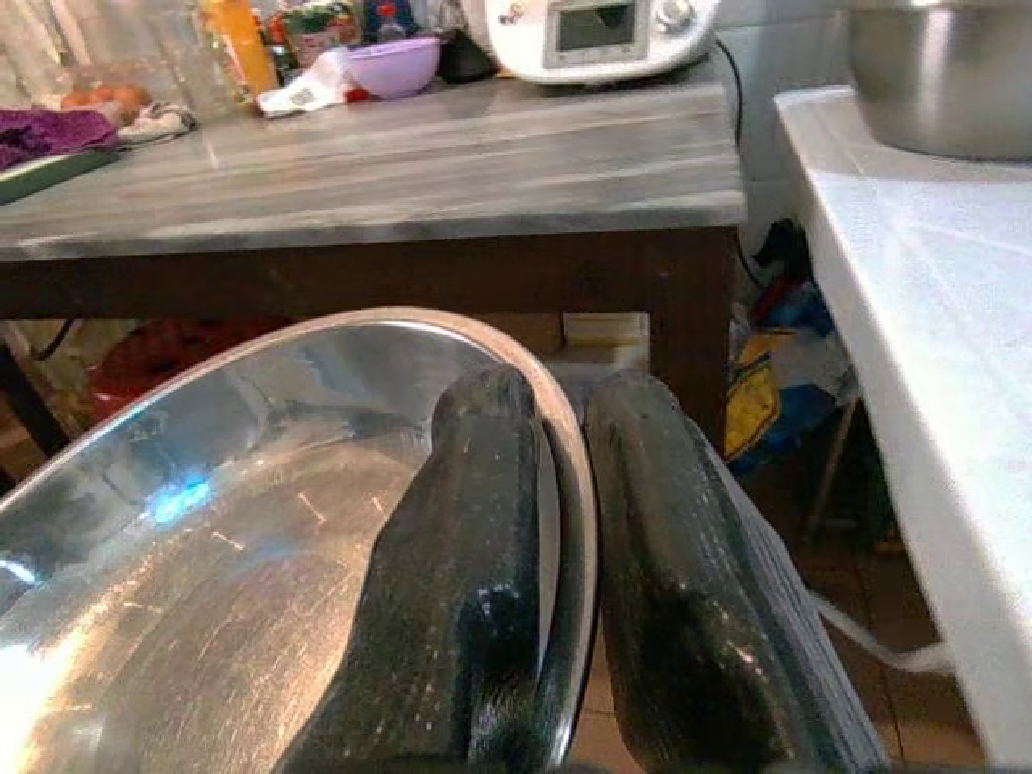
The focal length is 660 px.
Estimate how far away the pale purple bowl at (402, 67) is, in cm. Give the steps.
Real size ≈ 11.8 cm
Endpoints: (353, 76), (437, 62)
Apparent size = √((437 - 353)² + (76 - 62)²) = 85 px
Distance = focal length × real size / apparent size = 660 × 11.8 / 85 = 91.6 cm
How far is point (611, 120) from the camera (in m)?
0.635
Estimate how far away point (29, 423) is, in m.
1.168
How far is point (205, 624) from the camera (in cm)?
15.6
